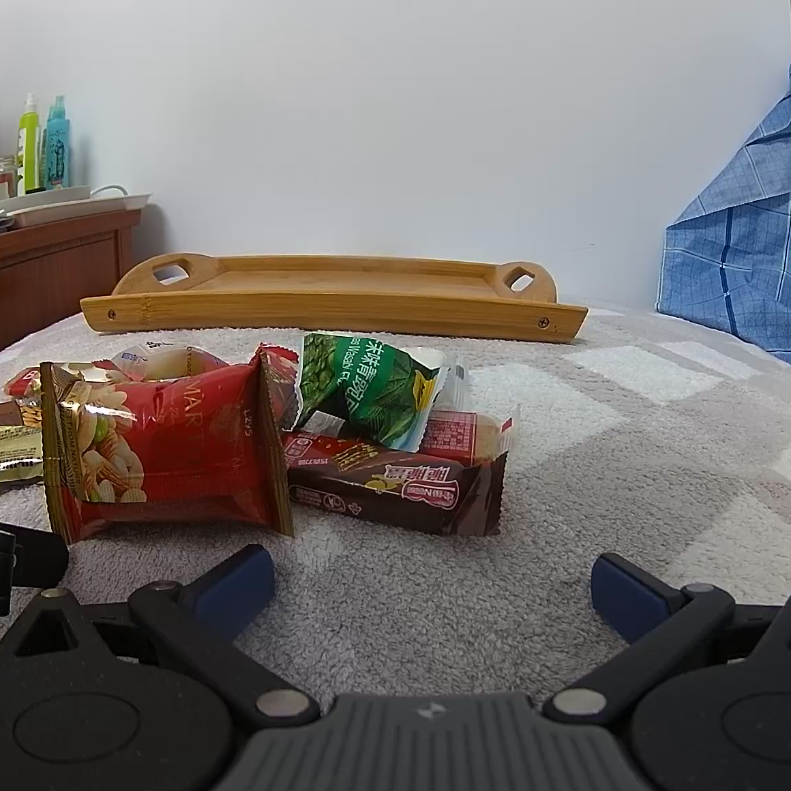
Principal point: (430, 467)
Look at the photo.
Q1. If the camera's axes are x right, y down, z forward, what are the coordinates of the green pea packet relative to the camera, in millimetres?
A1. (-26, -18, 186)

